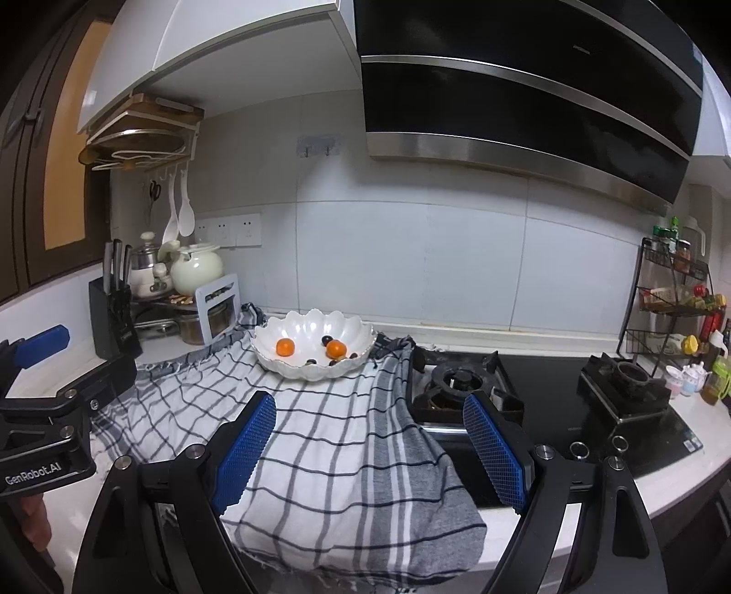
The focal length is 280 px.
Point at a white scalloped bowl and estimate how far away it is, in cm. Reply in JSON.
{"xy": [308, 328], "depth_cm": 72.6}
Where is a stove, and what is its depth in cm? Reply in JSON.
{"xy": [600, 407], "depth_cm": 43.7}
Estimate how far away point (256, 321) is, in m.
0.752
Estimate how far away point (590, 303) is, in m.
0.643
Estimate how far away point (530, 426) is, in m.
0.418
